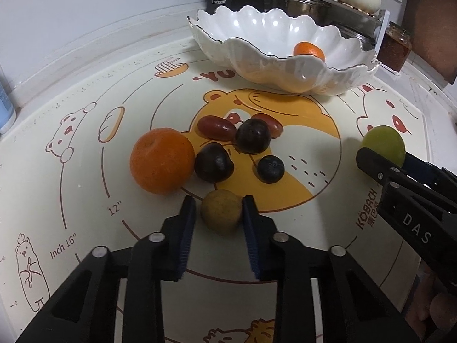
Looking through the camera, which side of the mandarin at 303,48 does the speckled yellow-brown fruit at 221,206 sit on, right or left?
left
Between the claim that the mandarin at 303,48 is further left than the large orange at 161,160 and the claim that the large orange at 161,160 is further left than the mandarin at 303,48, which is mistaken, the first claim or the second claim?
the first claim
Scanning this photo from top to bottom, which do you reach first, the speckled yellow-brown fruit at 221,206 or the mandarin at 303,48?
the mandarin
